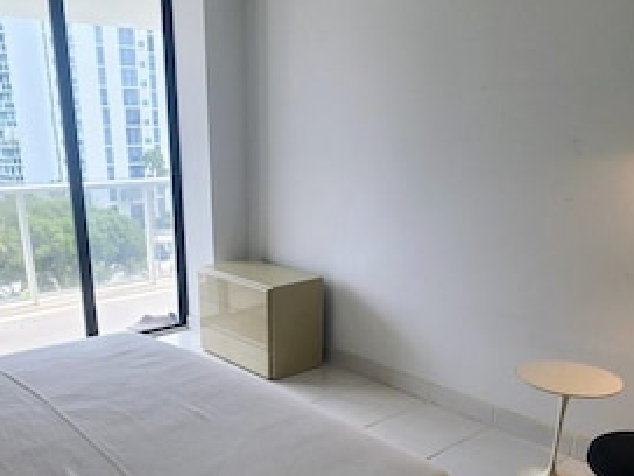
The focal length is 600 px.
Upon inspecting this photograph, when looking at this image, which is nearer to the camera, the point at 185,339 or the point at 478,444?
the point at 478,444

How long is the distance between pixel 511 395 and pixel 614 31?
1.64 metres

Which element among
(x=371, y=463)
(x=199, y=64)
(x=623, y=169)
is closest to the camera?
(x=371, y=463)

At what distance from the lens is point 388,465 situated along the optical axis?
1.65 metres

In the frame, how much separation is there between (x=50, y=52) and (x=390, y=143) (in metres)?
2.12

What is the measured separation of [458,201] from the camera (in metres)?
3.26

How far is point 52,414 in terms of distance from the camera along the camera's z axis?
1.87 m

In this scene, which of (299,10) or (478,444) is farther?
(299,10)

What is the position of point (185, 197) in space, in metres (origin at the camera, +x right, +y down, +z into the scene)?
(-0.99, -0.26, 4.51)

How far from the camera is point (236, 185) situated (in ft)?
14.3

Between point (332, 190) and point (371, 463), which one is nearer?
point (371, 463)

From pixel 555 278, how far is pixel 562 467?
34.6 inches

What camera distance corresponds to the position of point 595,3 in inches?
109

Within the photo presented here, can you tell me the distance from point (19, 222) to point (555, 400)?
3765 mm

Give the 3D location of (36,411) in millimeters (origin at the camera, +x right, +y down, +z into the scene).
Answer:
(-962, 594, 1888)

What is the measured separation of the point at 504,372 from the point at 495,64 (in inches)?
57.7

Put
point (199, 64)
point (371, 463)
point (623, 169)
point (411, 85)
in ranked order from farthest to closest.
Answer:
1. point (199, 64)
2. point (411, 85)
3. point (623, 169)
4. point (371, 463)

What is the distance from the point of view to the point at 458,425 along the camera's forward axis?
124 inches

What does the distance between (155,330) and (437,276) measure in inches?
89.9

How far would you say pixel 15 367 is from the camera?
224 cm

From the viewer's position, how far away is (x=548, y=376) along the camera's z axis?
2567 millimetres

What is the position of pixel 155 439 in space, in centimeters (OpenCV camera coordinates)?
(-51, 64, 175)

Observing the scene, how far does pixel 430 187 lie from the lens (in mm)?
3378
